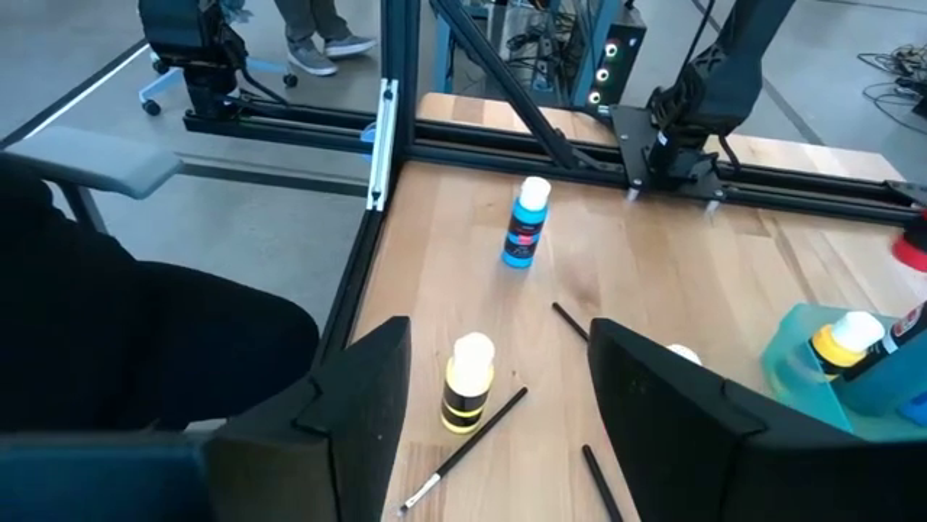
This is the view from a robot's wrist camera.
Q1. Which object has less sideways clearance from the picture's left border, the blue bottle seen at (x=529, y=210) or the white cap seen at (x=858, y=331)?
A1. The blue bottle.

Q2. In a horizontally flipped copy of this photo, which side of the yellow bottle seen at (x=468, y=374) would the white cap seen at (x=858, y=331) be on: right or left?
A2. Left.

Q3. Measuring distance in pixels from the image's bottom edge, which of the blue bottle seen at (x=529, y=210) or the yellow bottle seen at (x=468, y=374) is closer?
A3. The yellow bottle.

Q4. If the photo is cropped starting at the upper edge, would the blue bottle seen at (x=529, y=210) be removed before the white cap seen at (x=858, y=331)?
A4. Yes.

